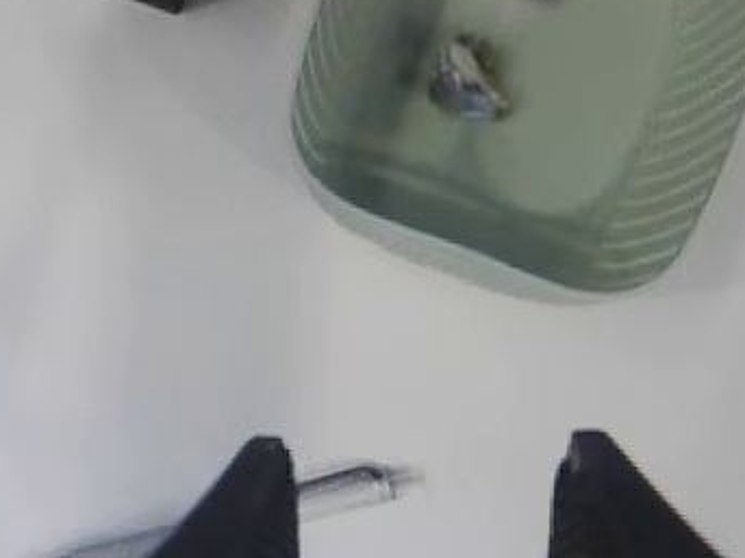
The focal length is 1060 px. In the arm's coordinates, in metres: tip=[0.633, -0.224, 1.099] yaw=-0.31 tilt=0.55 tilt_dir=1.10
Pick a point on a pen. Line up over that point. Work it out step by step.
Pen: pixel (361, 487)
Spot straight below the gripper: (330, 394)
Gap right in the image ≈ 0.012 m
Gap up in the image ≈ -0.036 m
Image right, in the arm's axes = (cos(yaw), sin(yaw)) = (cos(-0.31), sin(-0.31)) = (0.952, -0.305)
Image up, in the arm's axes = (-sin(yaw), cos(yaw)) = (0.305, 0.952)
Move = gap right · image right + gap up · image up = 0.012 · (0.952, -0.305) + (-0.036) · (0.305, 0.952) = (0.000, -0.038) m
Target = tip + move = (0.633, -0.224) + (0.000, -0.038) = (0.633, -0.262) m
Distance to move = √(0.000² + (-0.038)²) = 0.038 m
Lined up before the move (within 0.02 m)? 0.038 ≥ 0.02, so no
